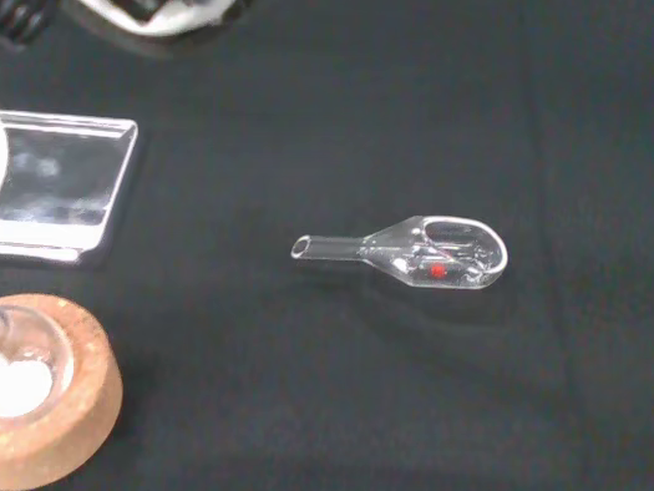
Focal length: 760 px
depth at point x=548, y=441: 13.1 inches
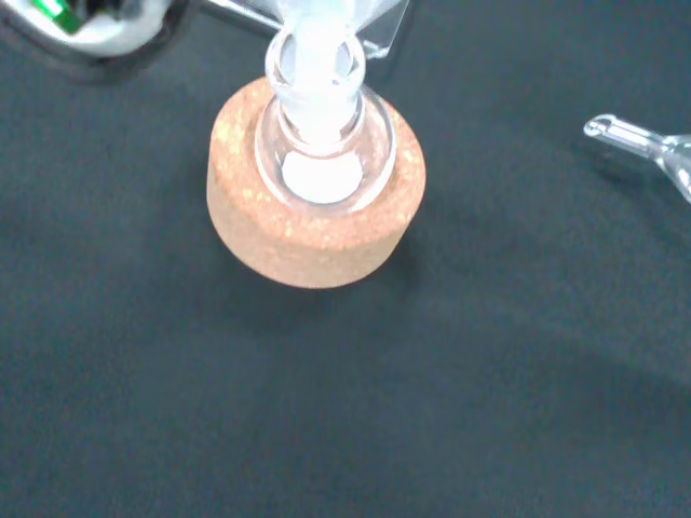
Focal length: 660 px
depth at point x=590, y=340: 10.3 inches
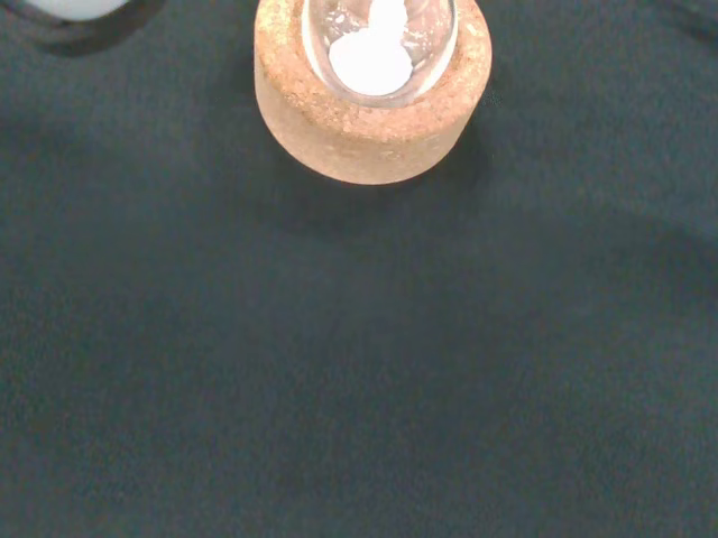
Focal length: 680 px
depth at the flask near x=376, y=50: 8.7 inches
